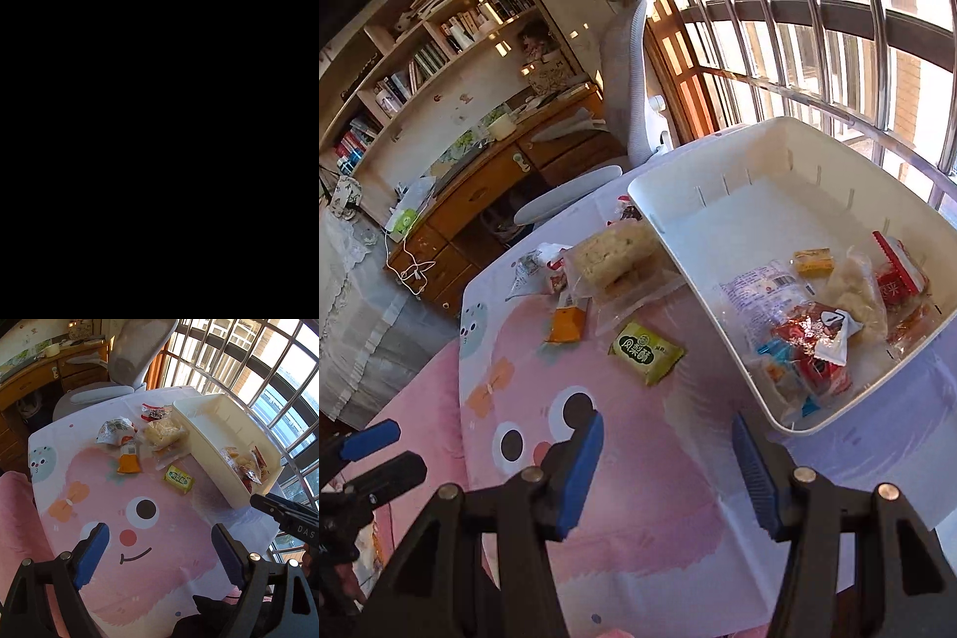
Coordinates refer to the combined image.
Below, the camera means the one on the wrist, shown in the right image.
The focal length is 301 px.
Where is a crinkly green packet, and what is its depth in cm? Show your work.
Position in the image: (647, 352)
Endpoints: (633, 366), (659, 333)
Apparent span = sqrt((659 - 633)^2 + (366 - 333)^2) = 42 px
Real span ≈ 4.2 cm
Distance from the camera = focal length * real span / apparent span = 301 * 4.2 / 42 = 30.1 cm
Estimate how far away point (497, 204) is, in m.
1.28
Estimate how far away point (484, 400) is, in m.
0.38
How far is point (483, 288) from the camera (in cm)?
49.5
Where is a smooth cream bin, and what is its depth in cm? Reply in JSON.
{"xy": [756, 217], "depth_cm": 34.5}
